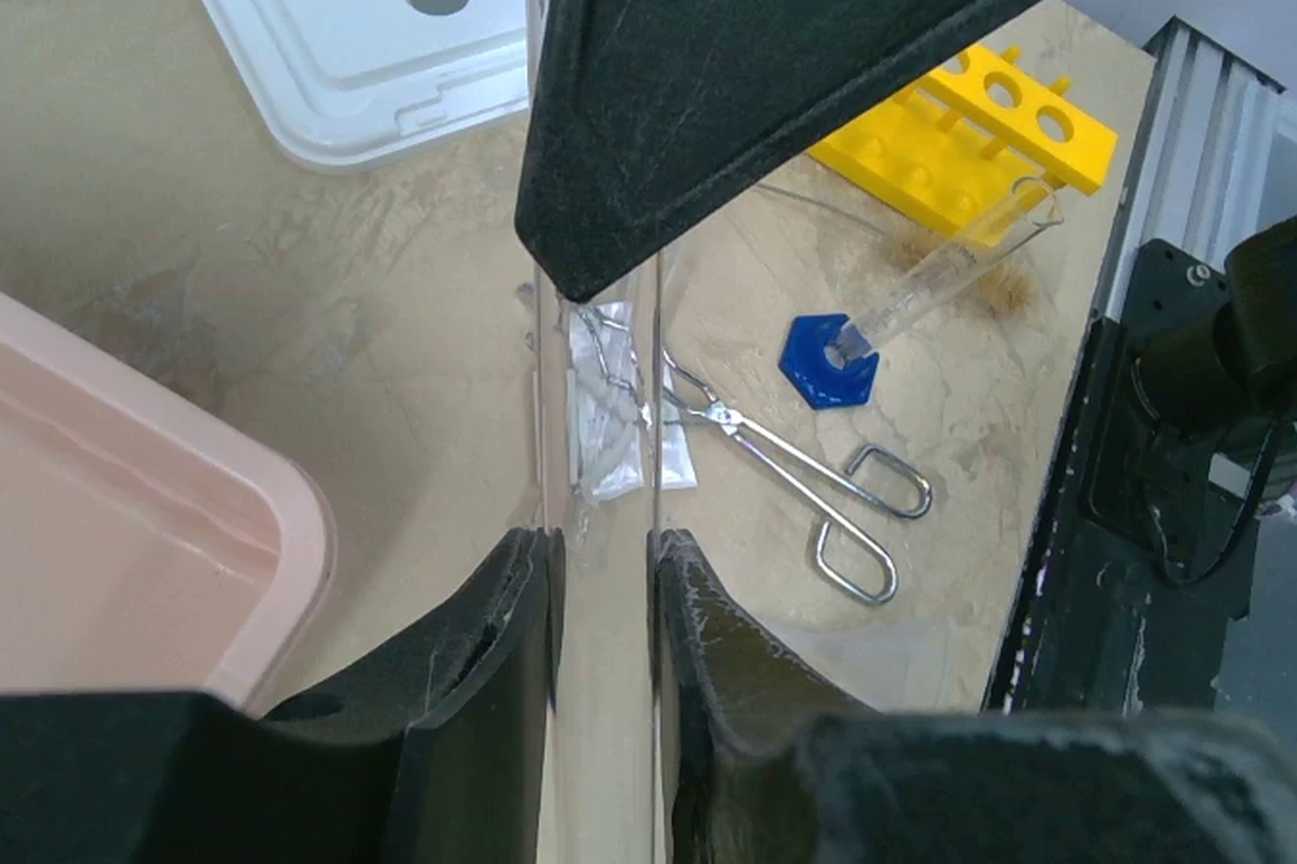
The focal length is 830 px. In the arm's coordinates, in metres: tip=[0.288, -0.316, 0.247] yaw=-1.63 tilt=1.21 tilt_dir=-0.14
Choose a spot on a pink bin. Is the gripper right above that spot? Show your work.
Pink bin: at (79, 545)
Spot straight below the gripper: (514, 652)
Error right in the image ≈ -0.174 m
Error up in the image ≈ 0.036 m
Image right, in the arm's axes = (cos(yaw), sin(yaw)) = (cos(-1.63), sin(-1.63)) = (-0.059, -0.998)
Image up, in the arm's axes = (-sin(yaw), cos(yaw)) = (0.998, -0.059)
Move = error right × image right + error up × image up = -0.174 × (-0.059, -0.998) + 0.036 × (0.998, -0.059) = (0.046, 0.172) m
Goal = tip + move = (0.288, -0.316) + (0.046, 0.172) = (0.334, -0.144) m
Length of the move = √(0.046² + 0.172²) = 0.178 m
Lined up (within 0.02 m)? 0.178 ≥ 0.02, so no
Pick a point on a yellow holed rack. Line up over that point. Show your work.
Yellow holed rack: at (953, 152)
Spot straight below the gripper: (514, 652)
Error right in the image ≈ 0.241 m
Error up in the image ≈ 0.292 m
Image right, in the arm's axes = (cos(yaw), sin(yaw)) = (cos(-1.63), sin(-1.63)) = (-0.059, -0.998)
Image up, in the arm's axes = (-sin(yaw), cos(yaw)) = (0.998, -0.059)
Move = error right × image right + error up × image up = 0.241 × (-0.059, -0.998) + 0.292 × (0.998, -0.059) = (0.277, -0.258) m
Goal = tip + move = (0.288, -0.316) + (0.277, -0.258) = (0.565, -0.574) m
Length of the move = √(0.277² + (-0.258)²) = 0.379 m
Lined up before the move (within 0.02 m)? 0.379 ≥ 0.02, so no
